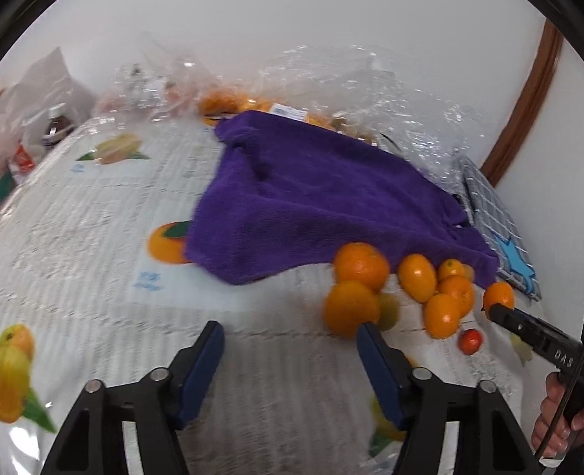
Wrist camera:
As the crow flies, the small red fruit seen at [471, 341] to the spot at [347, 225] is 0.147 m.
The distance from the spot at [170, 173] to the spot at [317, 224] is 0.146 m.
In this photo, of the small red fruit seen at [471, 341] and the spot at [352, 125], the more distant one is the spot at [352, 125].
Looking at the spot at [355, 421] and the spot at [317, 224], the camera sits closer to the spot at [355, 421].
